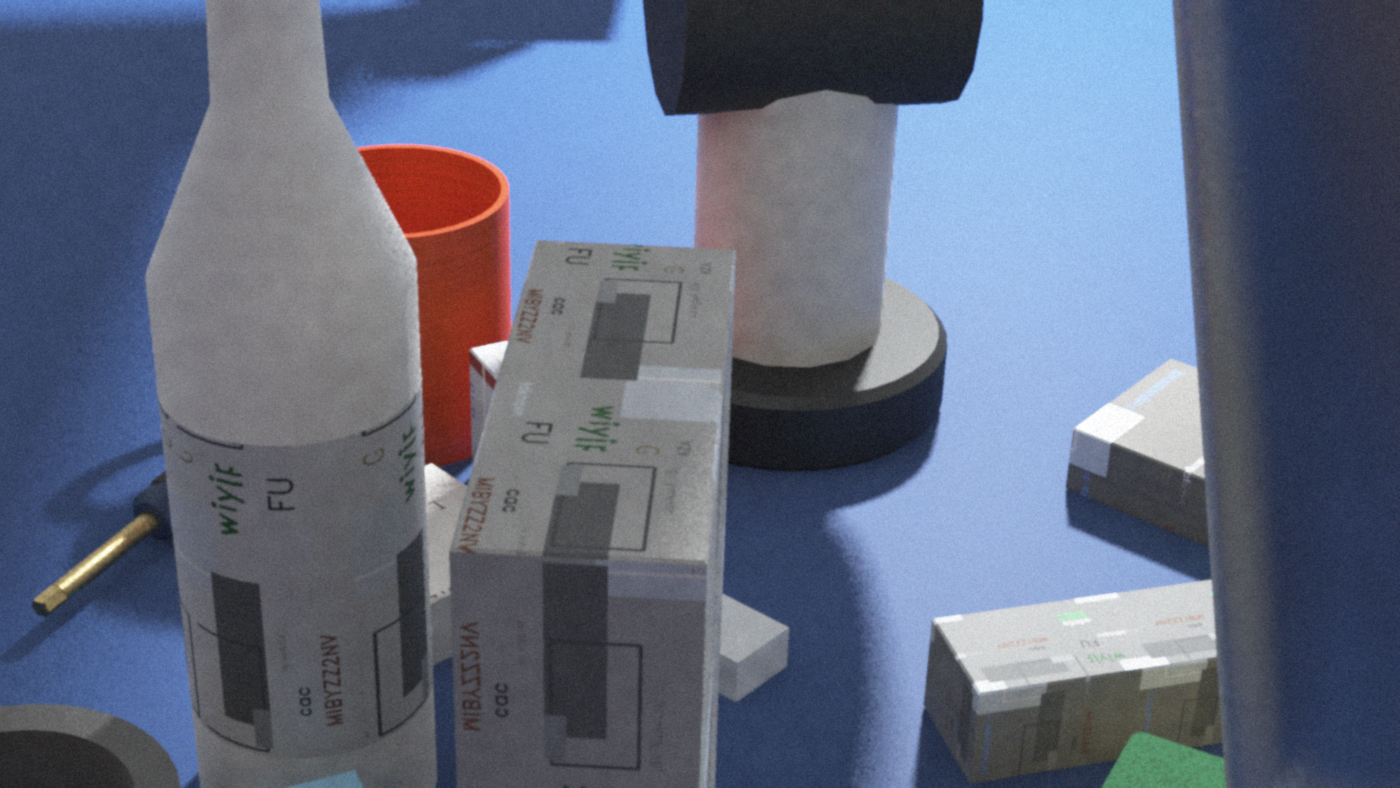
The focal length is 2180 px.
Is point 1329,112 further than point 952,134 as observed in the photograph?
No

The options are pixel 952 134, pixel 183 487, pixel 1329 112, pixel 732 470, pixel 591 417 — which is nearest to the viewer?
pixel 1329 112

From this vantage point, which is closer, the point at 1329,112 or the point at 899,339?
the point at 1329,112

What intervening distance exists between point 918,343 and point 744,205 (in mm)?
104

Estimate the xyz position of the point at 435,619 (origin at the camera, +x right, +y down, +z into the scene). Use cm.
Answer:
(-9.2, 7.8, 75.8)

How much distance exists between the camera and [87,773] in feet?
2.162

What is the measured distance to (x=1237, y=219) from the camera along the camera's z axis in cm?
40.9

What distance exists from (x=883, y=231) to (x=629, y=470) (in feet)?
1.312

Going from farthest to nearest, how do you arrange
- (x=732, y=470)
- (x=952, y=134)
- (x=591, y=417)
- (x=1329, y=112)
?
(x=952, y=134)
(x=732, y=470)
(x=591, y=417)
(x=1329, y=112)

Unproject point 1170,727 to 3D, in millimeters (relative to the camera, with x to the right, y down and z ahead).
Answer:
(158, 112, 731)

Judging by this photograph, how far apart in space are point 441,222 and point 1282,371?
1.826 feet

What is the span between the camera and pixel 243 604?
0.633 metres

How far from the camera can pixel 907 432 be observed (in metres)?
0.900

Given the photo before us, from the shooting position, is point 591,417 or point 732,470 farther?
point 732,470

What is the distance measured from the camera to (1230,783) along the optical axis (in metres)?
0.482

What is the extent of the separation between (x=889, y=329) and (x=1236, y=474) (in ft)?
1.615

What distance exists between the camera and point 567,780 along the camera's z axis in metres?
0.509

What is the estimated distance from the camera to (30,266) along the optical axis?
3.384ft

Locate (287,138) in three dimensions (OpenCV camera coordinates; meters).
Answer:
(-0.110, -0.068, 0.583)

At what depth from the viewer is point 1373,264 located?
39.6 cm

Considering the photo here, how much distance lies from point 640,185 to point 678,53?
31.5cm

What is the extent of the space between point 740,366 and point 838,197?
0.273 feet

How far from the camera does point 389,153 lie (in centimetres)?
90.7
